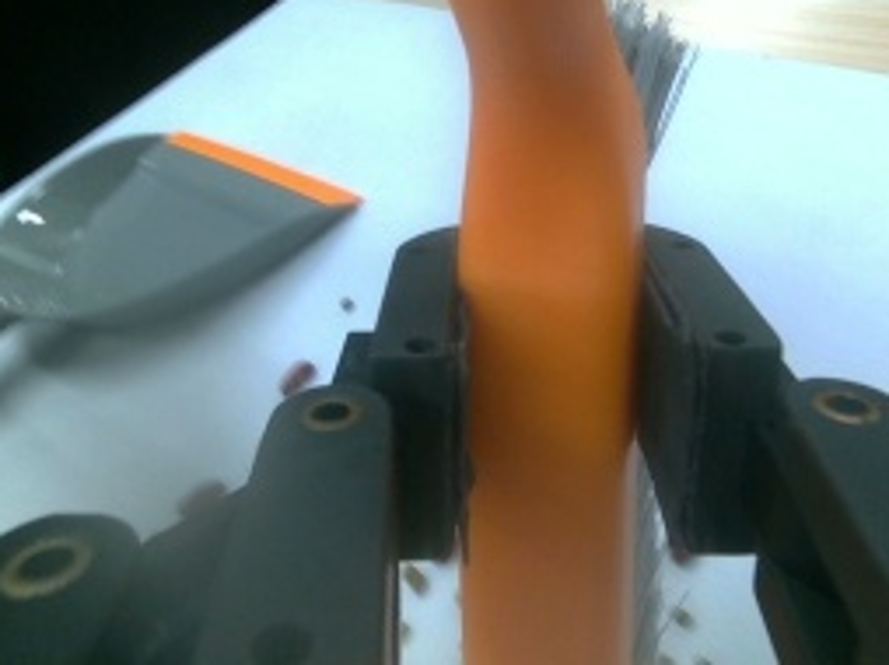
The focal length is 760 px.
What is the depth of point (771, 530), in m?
0.072
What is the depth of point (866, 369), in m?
0.243
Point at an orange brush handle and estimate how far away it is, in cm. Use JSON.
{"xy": [526, 148], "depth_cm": 8.7}
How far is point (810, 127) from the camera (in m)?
0.332
